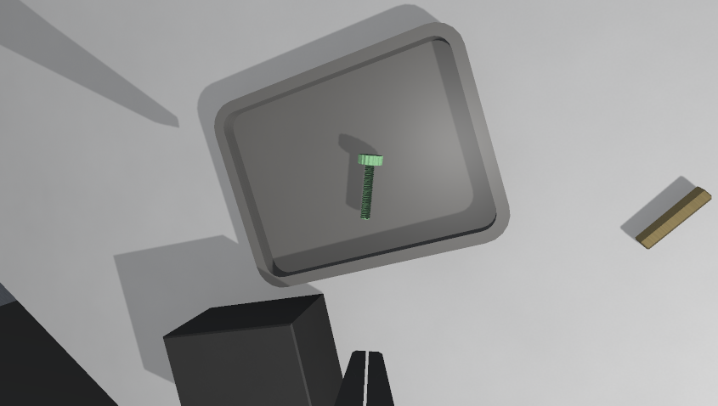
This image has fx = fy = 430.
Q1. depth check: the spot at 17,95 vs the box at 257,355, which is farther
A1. The spot at 17,95

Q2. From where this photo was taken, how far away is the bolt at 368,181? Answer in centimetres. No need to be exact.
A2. About 21 cm

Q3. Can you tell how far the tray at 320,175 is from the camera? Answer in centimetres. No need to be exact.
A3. About 22 cm

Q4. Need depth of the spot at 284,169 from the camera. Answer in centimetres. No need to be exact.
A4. About 23 cm

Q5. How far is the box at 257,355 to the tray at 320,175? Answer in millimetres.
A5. About 93 mm

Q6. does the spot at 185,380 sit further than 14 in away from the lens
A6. No

